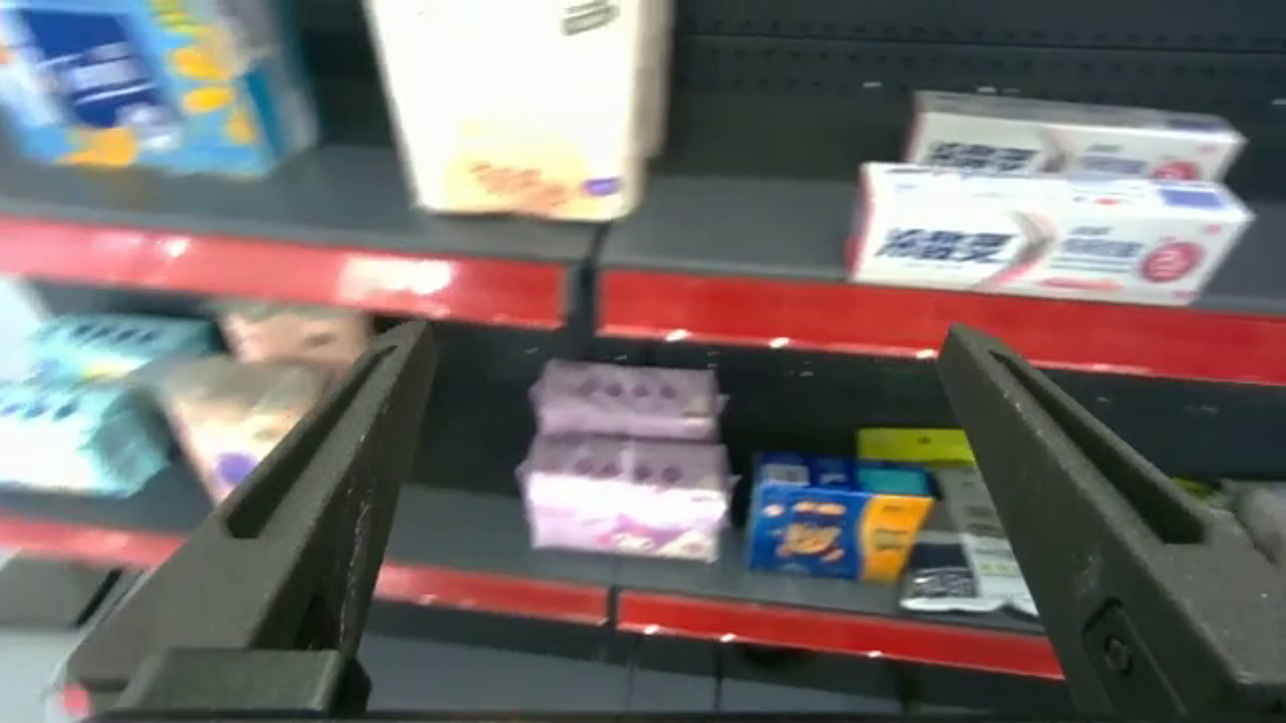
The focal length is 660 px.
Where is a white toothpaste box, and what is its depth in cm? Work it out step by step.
Pixel: (1106, 239)
Endpoints: (1047, 294), (1054, 177)
Span in the image = √((1054 - 1047)² + (294 - 177)²) = 117 px
True span ≈ 6.6 cm
Depth = focal length · true span / span in the image = 660 · 6.6 / 117 = 37.2 cm
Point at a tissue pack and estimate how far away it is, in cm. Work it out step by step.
Pixel: (627, 495)
Endpoints: (524, 488), (726, 504)
Span in the image = √((726 - 524)² + (504 - 488)²) = 203 px
True span ≈ 20.1 cm
Depth = focal length · true span / span in the image = 660 · 20.1 / 203 = 65.3 cm
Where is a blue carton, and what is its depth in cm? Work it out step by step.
Pixel: (840, 509)
Endpoints: (750, 508), (922, 526)
Span in the image = √((922 - 750)² + (526 - 508)²) = 173 px
True span ≈ 16.4 cm
Depth = focal length · true span / span in the image = 660 · 16.4 / 173 = 62.6 cm
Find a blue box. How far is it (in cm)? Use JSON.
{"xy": [157, 83], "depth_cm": 44.3}
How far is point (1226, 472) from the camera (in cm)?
81.7
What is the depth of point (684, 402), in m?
0.723
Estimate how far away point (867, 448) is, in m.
0.781
